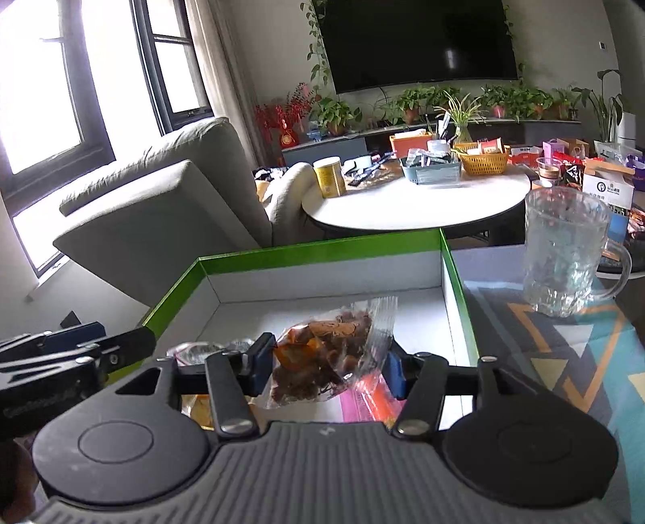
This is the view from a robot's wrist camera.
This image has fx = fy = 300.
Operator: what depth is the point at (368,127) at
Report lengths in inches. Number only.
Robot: 88.5
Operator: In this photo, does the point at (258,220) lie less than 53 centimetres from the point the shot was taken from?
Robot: nope
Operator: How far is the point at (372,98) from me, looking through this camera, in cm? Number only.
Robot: 217.7
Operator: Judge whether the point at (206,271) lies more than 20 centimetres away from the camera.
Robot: yep
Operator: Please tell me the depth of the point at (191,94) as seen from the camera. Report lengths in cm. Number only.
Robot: 190.4
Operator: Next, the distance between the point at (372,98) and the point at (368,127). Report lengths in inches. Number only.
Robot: 10.1
